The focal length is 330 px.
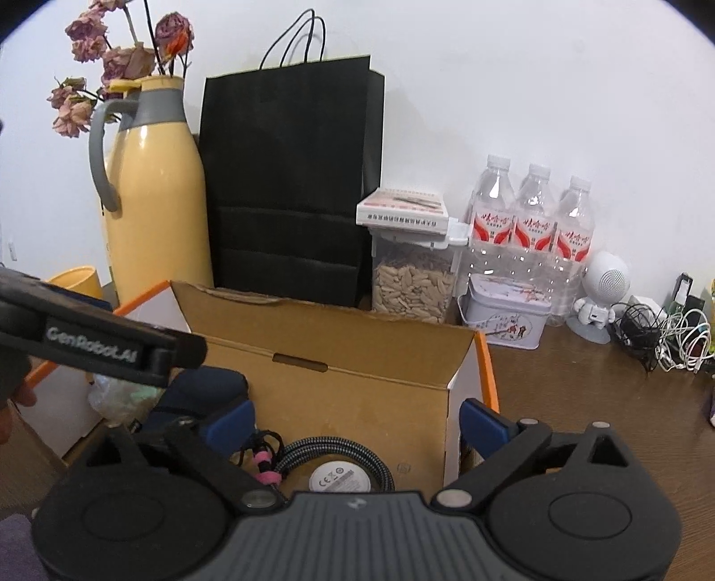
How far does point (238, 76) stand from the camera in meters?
0.335

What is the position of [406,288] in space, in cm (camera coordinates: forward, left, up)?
(39.1, -5.7, 4.0)

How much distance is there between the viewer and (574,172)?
14.89 inches

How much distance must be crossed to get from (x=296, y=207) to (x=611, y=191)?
1.550 feet

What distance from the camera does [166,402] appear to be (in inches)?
8.76

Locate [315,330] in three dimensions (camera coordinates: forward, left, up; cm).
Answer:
(30.8, 4.0, -0.8)

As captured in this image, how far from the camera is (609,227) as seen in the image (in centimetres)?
39.7

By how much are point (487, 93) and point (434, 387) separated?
1.328 feet

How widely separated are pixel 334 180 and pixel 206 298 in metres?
0.197

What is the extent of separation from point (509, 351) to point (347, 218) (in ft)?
0.831

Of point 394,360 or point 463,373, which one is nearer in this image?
point 463,373

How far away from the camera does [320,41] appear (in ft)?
1.215

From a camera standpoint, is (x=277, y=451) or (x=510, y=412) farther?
(x=510, y=412)

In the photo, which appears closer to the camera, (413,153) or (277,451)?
(277,451)

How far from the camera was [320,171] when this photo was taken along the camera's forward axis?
0.365 meters

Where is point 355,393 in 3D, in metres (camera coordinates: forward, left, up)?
(0.298, 0.002, -0.064)

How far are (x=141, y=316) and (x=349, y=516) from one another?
1.046ft

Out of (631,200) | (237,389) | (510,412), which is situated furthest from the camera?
(631,200)

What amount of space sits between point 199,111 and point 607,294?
73.5 cm

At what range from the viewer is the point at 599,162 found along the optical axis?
1.168ft

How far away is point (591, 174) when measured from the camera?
1.212 feet

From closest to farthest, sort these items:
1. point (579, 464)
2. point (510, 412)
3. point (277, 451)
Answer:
point (579, 464), point (277, 451), point (510, 412)

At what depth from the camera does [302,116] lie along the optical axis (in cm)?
34.1
